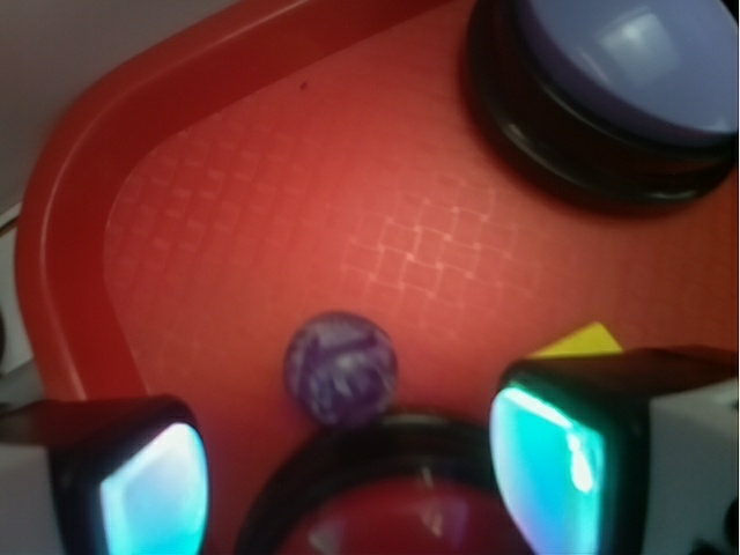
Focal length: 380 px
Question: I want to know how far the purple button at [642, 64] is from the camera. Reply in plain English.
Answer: 7.9 cm.

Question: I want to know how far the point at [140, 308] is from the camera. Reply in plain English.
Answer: 11.5 cm.

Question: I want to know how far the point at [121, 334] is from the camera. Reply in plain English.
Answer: 11.4 cm.

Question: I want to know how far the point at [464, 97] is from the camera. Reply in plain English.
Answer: 11.7 cm.

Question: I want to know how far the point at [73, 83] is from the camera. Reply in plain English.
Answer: 10.5 cm.

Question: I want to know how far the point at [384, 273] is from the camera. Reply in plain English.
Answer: 11.1 cm.

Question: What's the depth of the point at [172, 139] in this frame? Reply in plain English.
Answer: It's 12.3 cm away.

